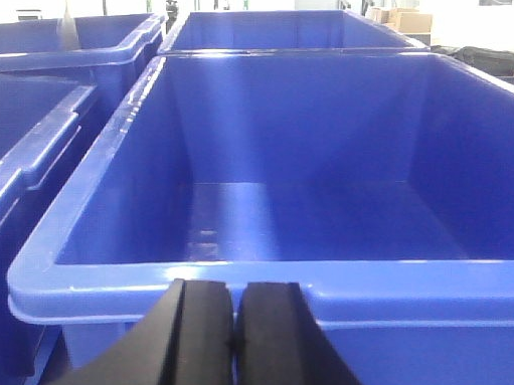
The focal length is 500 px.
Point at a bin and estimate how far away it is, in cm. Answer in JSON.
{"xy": [206, 32], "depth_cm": 100.4}
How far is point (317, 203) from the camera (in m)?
0.611
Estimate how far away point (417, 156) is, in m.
0.627
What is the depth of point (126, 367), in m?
0.079
